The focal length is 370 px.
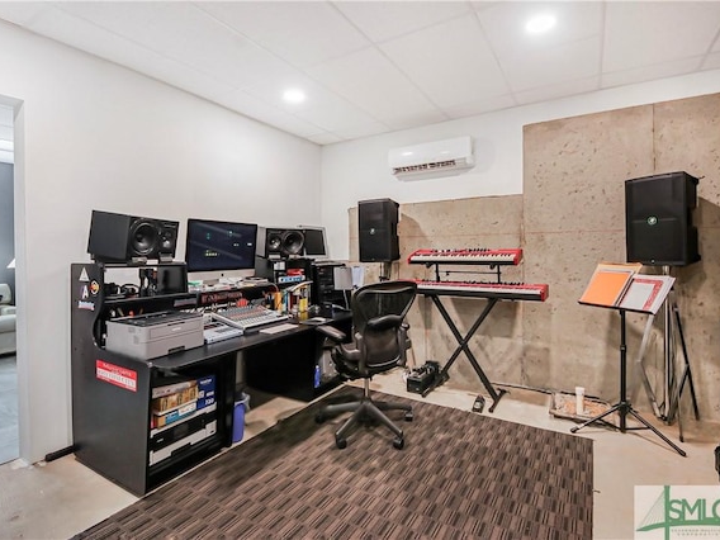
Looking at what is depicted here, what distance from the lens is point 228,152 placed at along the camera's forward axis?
3.56 metres

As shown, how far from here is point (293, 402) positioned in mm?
3348

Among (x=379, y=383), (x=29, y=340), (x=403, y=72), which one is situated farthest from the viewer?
(x=379, y=383)

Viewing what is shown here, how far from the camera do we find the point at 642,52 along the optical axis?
2628mm

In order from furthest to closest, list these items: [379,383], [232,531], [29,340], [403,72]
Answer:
1. [379,383]
2. [403,72]
3. [29,340]
4. [232,531]

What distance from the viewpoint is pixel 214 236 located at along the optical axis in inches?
118

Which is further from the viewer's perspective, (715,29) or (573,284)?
(573,284)

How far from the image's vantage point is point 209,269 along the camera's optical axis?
3.02 m

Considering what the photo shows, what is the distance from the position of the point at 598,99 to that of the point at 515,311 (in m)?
2.02

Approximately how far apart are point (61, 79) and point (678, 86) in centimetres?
454

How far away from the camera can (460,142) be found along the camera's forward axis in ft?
12.2

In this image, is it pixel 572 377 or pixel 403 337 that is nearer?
pixel 403 337

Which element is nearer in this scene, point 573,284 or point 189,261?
point 189,261

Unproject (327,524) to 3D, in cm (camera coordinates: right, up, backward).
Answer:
(-16, -127, -186)

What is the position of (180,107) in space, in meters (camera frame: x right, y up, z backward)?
(-1.51, 1.37, -3.12)

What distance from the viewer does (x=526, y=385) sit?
11.8ft

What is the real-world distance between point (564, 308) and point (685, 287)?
2.85 ft

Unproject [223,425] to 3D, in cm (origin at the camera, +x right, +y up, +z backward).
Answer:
(-93, -106, -254)

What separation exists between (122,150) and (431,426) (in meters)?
3.12

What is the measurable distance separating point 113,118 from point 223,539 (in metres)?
2.78

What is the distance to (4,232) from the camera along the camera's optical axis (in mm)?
5576

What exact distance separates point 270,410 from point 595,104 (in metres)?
3.88

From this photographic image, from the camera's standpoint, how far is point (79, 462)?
2.38 metres
